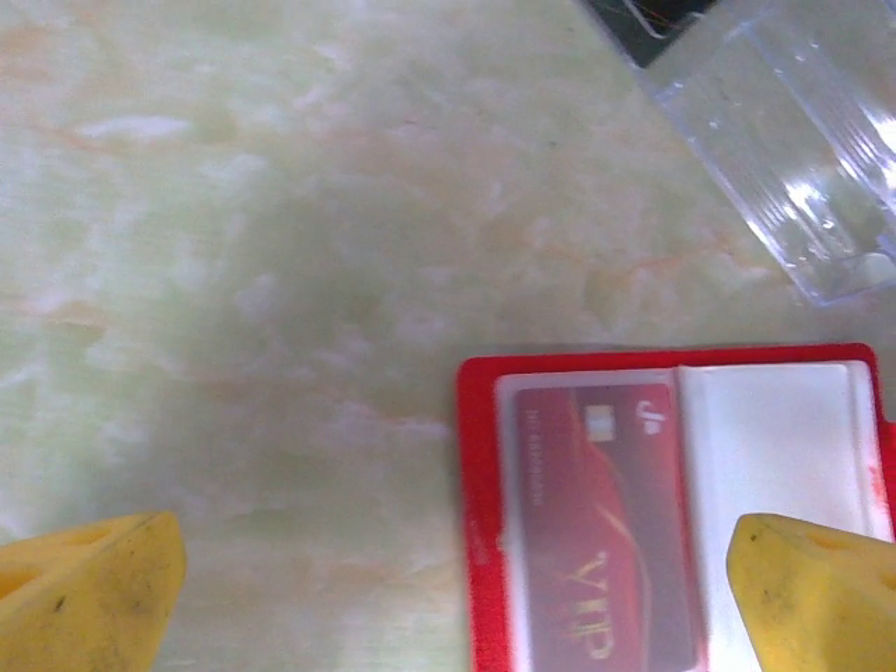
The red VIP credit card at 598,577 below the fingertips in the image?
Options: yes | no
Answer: yes
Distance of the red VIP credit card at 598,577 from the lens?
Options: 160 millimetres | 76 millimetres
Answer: 160 millimetres
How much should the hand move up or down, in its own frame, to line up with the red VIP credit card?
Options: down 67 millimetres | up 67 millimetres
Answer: down 67 millimetres
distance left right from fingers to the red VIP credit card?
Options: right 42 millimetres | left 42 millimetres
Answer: right 42 millimetres
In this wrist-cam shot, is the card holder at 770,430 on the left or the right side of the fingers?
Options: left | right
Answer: right
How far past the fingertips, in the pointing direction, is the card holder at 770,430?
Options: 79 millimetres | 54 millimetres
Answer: 79 millimetres
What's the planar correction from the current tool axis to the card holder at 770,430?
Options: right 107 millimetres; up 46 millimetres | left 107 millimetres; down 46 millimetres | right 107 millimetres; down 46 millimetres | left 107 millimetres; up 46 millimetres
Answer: right 107 millimetres; down 46 millimetres
